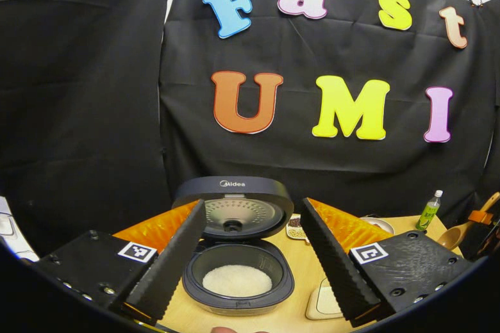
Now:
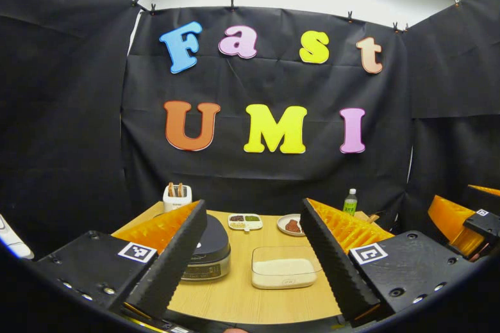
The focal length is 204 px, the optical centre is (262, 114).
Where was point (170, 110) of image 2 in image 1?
[219, 83]
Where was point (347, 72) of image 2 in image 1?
[433, 44]
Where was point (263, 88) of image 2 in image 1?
[337, 55]
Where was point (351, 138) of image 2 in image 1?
[437, 123]
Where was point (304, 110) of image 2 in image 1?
[386, 85]
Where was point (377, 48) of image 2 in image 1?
[460, 20]
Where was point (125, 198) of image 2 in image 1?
[163, 188]
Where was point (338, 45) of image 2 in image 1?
[420, 12]
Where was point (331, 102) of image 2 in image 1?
[416, 78]
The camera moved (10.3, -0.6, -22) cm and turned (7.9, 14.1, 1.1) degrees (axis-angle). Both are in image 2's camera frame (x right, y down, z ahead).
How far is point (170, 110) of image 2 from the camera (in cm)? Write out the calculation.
Match in image 1: (219, 83)
Lens distortion: too large to triangulate
Depth by eye: about 104.2 cm
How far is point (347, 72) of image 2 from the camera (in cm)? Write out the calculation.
Match in image 1: (433, 44)
Lens distortion: too large to triangulate
Depth by eye: about 106.3 cm
